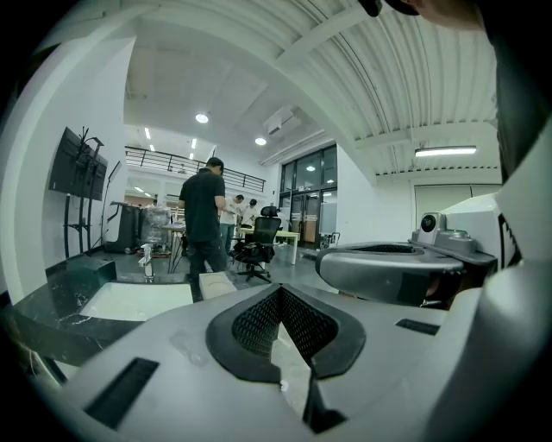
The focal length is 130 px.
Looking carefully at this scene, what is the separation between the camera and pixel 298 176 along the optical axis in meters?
6.02

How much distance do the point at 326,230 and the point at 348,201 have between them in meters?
1.42

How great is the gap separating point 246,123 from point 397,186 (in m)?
6.05

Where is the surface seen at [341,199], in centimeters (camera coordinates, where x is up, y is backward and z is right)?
(69.2, -403.5, 205.3)

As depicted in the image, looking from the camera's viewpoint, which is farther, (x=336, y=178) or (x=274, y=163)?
(x=274, y=163)

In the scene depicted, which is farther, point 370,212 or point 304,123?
point 304,123

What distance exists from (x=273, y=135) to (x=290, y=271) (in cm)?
562.8

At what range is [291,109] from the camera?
3959 millimetres

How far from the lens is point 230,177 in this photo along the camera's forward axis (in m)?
5.97

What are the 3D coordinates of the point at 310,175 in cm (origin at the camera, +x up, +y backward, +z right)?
(201.4, -555.1, 139.0)

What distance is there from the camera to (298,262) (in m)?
3.23

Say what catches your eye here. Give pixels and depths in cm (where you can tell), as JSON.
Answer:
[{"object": "basin", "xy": [138, 298]}, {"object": "box", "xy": [216, 283], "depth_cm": 46.9}]

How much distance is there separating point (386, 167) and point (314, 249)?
3.72 m

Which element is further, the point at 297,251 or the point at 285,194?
the point at 285,194

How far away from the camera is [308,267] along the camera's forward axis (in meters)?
2.85

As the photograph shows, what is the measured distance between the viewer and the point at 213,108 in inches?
149.55

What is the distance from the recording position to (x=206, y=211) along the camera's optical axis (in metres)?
1.05

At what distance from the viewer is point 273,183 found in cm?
666.9
